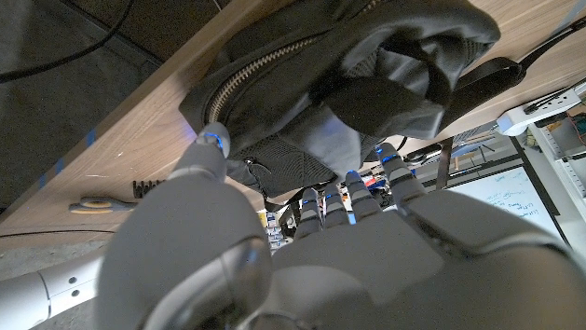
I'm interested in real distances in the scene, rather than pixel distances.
- point-to-point distance point x=305, y=85–point x=308, y=173: 12 inches
- point x=53, y=212/point x=305, y=85 closer to camera: Point x=305, y=85
- depth reading for point x=70, y=9: 39 inches
- depth reading for point x=500, y=154: 72 inches
- camera depth of point x=534, y=97: 23 inches
- farther one between point x=499, y=175 and point x=308, y=173: Point x=499, y=175
